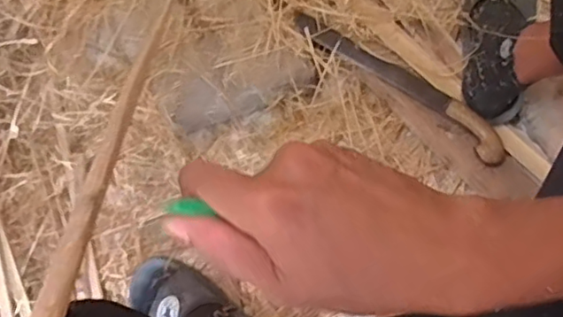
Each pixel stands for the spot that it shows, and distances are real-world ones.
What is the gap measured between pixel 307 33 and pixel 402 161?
211mm

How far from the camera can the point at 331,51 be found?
0.776 meters

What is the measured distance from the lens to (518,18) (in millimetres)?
732

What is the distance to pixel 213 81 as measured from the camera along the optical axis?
2.594 ft

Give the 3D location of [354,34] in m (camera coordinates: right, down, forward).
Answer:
(0.099, -0.164, 0.775)

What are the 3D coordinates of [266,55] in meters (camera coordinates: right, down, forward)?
(-0.014, -0.135, 0.787)

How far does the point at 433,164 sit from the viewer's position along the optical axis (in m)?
0.782

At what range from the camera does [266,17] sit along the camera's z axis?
78.5cm

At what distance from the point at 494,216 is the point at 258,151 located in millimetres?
571

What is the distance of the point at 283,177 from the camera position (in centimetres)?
25.1

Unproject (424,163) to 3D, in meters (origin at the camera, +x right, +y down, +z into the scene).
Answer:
(0.196, 0.006, 0.785)

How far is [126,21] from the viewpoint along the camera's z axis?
83.0 cm

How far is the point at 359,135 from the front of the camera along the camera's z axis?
790 mm

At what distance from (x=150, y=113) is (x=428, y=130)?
37.6 centimetres

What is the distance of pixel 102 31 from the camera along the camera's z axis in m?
0.893
